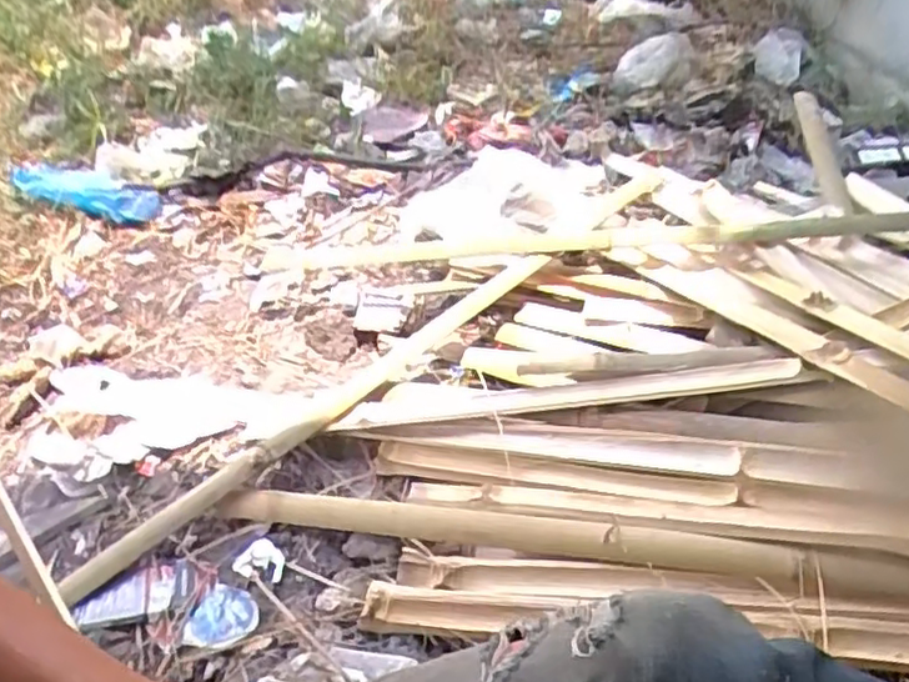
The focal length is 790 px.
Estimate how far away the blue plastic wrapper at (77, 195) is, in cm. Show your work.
Edge pixels: (11, 168), (161, 212)
True size ≈ 25.3 cm
Size in the image = √((161 − 11)² + (212 − 168)²) = 156 px
Distance = focal length × true size ÷ size in the image = 790 × 25.3 ÷ 156 = 128.1 cm
